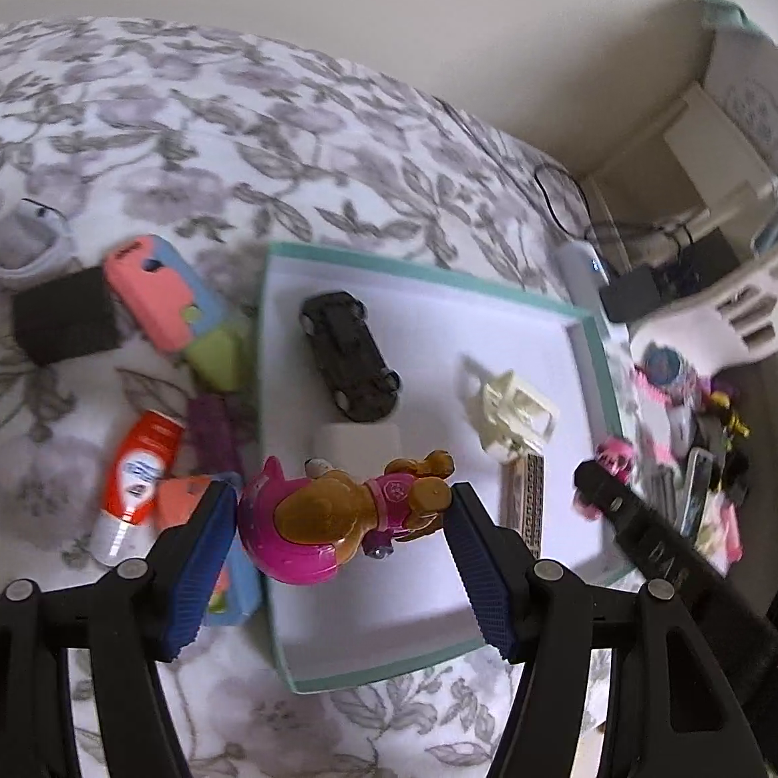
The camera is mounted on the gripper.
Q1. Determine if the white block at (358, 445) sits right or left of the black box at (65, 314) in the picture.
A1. right

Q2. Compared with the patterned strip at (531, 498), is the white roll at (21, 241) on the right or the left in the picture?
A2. left

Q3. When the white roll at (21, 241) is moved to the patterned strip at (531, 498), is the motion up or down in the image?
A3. down

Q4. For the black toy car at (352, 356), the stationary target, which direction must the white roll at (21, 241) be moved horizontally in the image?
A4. right

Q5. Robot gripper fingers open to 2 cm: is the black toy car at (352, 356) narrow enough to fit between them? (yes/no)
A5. no

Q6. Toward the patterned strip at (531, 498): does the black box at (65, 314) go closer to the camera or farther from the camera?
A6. farther

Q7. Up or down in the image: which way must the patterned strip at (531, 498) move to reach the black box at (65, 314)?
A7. up

